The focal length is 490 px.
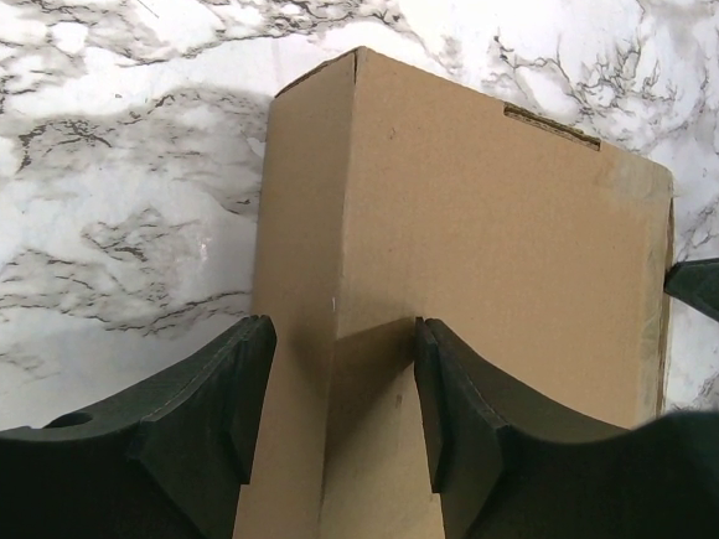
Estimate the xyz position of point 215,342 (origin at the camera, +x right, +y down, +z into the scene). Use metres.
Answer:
(-0.035, 0.018, 0.118)

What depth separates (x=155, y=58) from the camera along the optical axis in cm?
16.4

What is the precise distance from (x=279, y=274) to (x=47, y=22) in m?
0.104

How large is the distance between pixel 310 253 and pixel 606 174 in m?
0.134

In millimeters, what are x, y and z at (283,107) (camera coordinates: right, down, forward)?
(-27, -58, 174)

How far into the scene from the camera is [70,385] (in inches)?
6.06

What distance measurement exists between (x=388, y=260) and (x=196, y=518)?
0.083m

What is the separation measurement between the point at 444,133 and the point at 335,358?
7.7cm

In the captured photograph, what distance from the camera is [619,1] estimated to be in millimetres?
314

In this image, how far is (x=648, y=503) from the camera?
0.037m

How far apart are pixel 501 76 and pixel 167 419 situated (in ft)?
0.801

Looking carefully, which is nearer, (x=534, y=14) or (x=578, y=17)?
(x=534, y=14)

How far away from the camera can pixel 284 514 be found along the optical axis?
148mm

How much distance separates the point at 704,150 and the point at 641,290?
25.1 centimetres

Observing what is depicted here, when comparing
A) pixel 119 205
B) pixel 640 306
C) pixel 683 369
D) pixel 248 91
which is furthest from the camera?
pixel 683 369

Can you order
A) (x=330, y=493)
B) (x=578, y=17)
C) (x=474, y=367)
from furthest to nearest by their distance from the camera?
1. (x=578, y=17)
2. (x=330, y=493)
3. (x=474, y=367)

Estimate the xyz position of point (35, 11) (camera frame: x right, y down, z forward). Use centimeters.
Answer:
(-9.8, -7.8, 14.5)

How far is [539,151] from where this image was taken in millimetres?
178

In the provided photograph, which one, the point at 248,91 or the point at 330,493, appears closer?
the point at 330,493

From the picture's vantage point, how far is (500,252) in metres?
0.169

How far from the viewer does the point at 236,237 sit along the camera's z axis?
0.596ft

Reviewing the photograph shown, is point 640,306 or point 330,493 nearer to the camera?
point 330,493

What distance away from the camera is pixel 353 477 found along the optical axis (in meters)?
0.139
